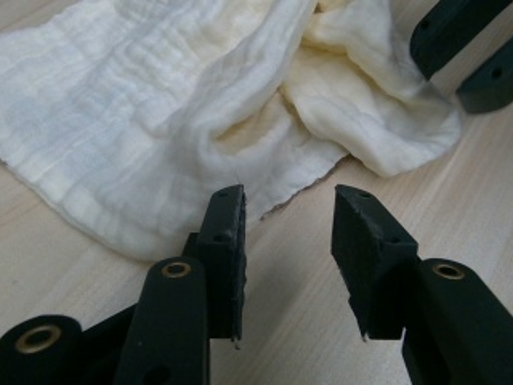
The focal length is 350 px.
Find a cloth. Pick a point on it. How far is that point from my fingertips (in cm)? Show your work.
Where the fingertips would meet: at (289, 215), depth ≈ 11.4 cm
Cloth: at (145, 103), depth ≈ 15.9 cm
Forward = object depth - fingertip depth = 15.9 - 11.4 = 4.5 cm
Right of the fingertips ≈ -6.2 cm
Down from the fingertips ≈ -4.8 cm
Distance = √(forward² + right² + down²) = √(4.5² + (-6.2)² + (-4.8)²) = 9.0 cm
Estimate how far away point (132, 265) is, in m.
0.124
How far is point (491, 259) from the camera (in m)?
0.136
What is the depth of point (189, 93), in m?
0.161
